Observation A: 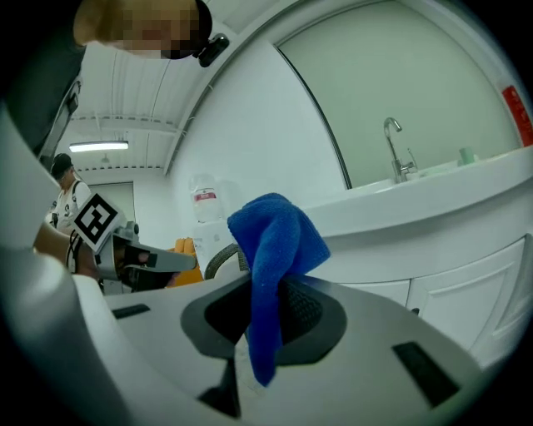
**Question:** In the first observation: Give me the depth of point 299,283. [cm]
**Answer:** 7.9

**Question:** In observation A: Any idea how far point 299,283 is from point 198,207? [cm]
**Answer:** 122.9

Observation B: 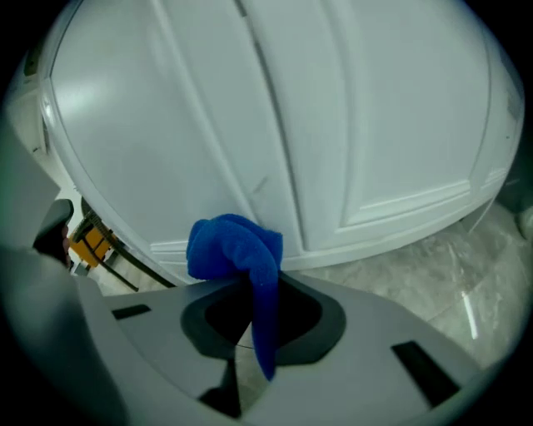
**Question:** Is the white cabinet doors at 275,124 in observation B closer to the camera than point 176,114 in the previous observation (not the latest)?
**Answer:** Yes.

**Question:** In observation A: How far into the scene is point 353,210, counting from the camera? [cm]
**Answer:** 14.2

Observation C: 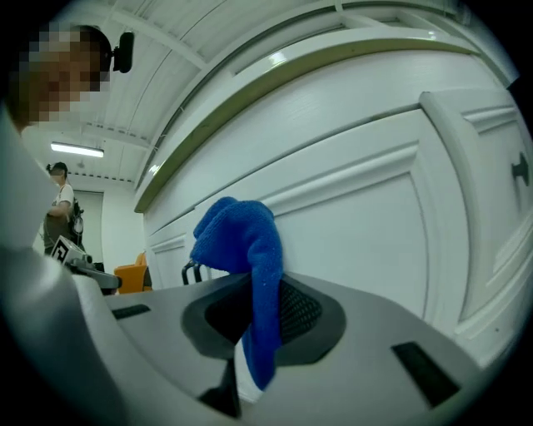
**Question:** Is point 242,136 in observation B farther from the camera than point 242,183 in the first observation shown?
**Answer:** No.

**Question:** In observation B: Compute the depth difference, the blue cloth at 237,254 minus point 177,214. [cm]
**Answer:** -3.2

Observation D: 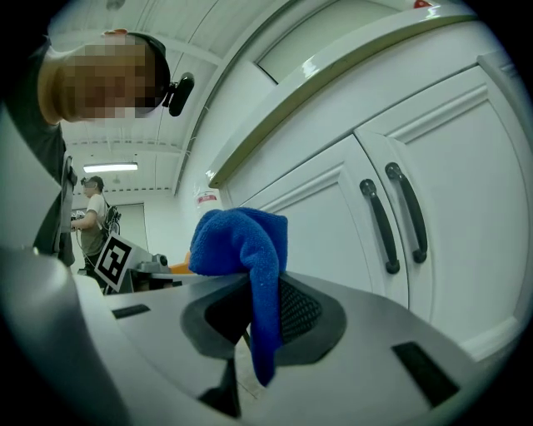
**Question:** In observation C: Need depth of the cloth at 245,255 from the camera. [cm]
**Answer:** 9.7

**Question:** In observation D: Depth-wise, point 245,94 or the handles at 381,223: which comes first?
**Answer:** handles at 381,223

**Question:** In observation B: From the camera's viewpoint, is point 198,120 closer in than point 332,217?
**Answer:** Yes.

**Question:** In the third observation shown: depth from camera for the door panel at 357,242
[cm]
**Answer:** 8.5

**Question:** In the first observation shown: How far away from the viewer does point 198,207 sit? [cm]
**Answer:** 110.9

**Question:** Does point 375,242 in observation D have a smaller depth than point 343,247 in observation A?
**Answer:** Yes.

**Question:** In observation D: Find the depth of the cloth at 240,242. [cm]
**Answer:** 9.6

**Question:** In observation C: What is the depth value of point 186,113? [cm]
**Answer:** 148.3

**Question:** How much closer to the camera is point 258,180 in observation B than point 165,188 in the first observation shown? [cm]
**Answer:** 303.2

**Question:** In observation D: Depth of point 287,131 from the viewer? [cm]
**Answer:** 19.9

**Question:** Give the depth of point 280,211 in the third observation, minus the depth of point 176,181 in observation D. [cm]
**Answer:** -311.2

